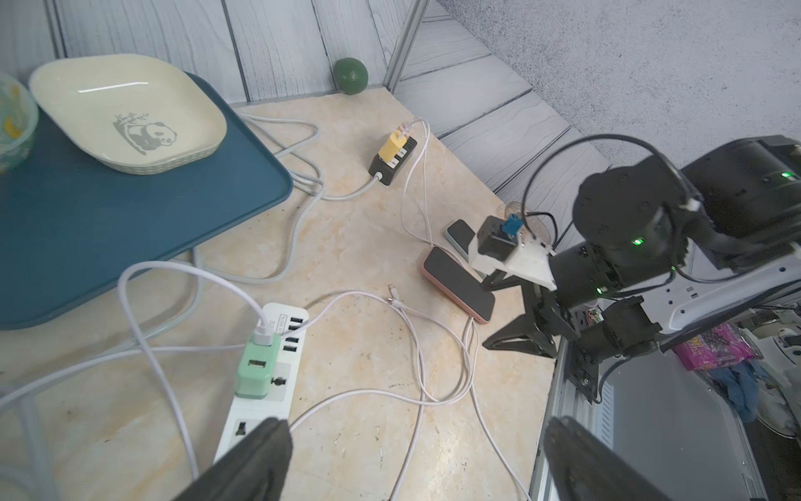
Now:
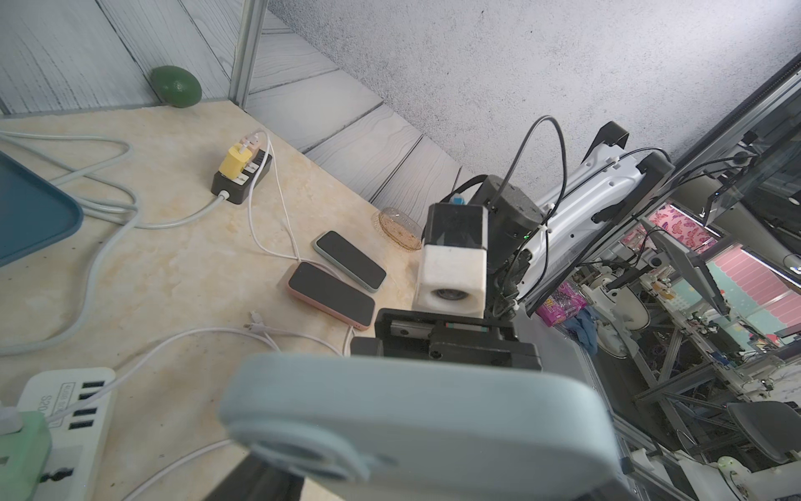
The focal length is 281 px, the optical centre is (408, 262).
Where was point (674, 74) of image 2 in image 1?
out of view
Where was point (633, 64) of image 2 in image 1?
out of view
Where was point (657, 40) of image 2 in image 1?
out of view
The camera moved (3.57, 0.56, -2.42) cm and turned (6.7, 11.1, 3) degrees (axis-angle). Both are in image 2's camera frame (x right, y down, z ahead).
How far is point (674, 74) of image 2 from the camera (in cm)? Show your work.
Match in image 1: out of view, so can't triangulate
Depth ~ 65.7 cm
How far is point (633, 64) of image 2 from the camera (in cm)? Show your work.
Match in image 1: out of view, so can't triangulate
Depth ~ 67.0 cm
